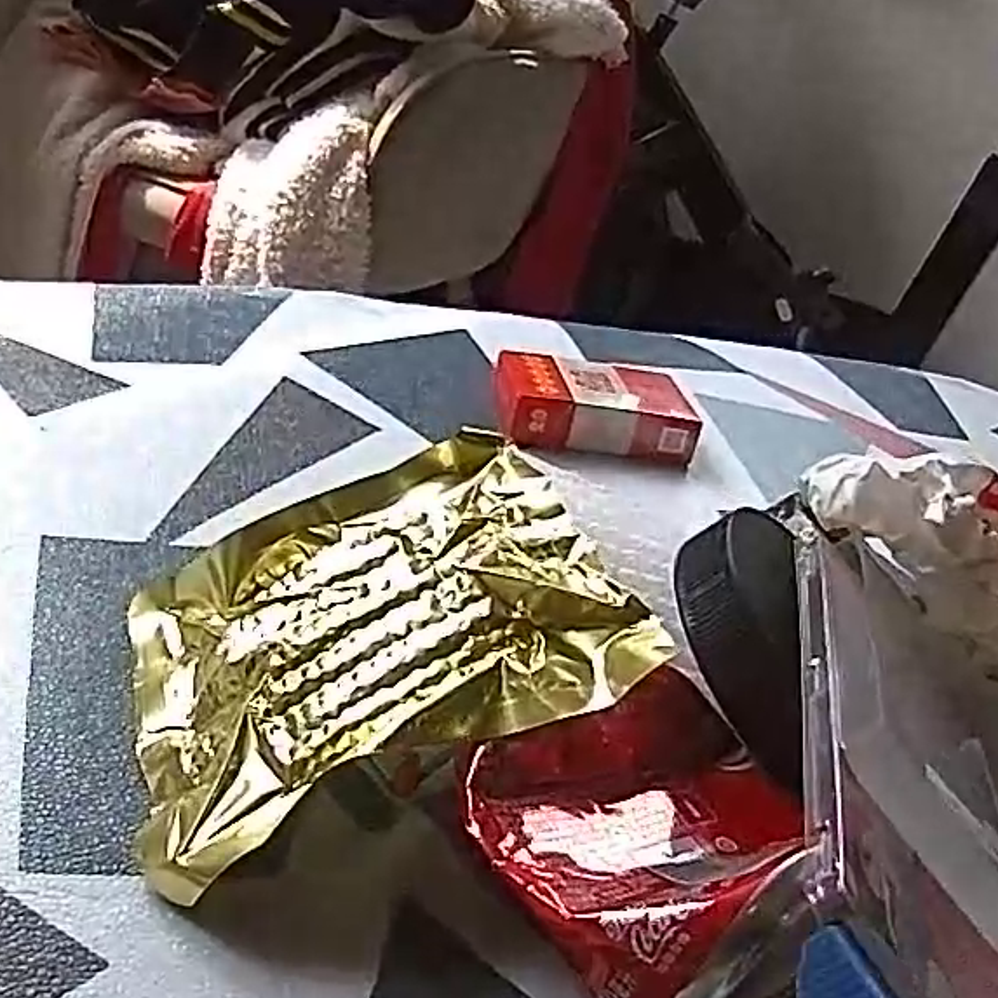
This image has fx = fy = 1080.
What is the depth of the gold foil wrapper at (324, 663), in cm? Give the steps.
Real span ≈ 12.8 cm
Edges: (137, 754), (586, 538)
Apparent span = √((586 - 137)² + (754 - 538)²) = 498 px
Depth = focal length · real span / apparent span = 1080 · 12.8 / 498 = 27.8 cm
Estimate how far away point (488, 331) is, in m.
0.581
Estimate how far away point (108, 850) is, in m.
0.252
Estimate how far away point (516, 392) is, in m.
0.458
